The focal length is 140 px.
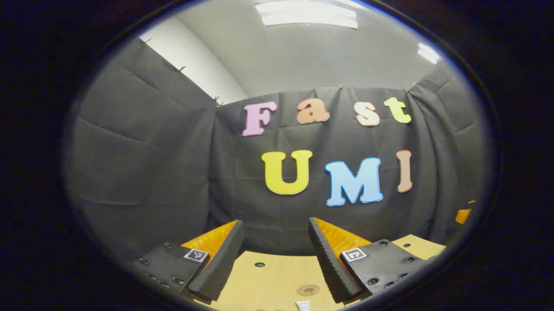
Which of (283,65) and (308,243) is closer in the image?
(308,243)

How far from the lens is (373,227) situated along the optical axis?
719mm

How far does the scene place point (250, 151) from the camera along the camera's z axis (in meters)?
1.21

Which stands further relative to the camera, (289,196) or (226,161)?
(226,161)

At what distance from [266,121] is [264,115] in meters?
0.11

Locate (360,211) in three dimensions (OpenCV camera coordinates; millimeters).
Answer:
(611, 452, 798)

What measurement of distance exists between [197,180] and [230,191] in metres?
0.33

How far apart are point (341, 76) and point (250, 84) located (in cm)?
233.1

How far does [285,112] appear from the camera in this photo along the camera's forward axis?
1.29 m

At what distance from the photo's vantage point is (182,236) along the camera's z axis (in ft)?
2.17

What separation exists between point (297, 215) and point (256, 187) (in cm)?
40.6

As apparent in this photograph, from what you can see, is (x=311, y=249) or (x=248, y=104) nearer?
(x=311, y=249)

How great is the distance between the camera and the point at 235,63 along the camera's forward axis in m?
2.50

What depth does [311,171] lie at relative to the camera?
3.314ft

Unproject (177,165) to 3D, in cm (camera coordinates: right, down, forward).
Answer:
(-80.6, 8.1, 89.3)

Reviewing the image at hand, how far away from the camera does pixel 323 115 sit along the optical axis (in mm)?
1185

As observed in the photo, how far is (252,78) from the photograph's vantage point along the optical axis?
114.96 inches
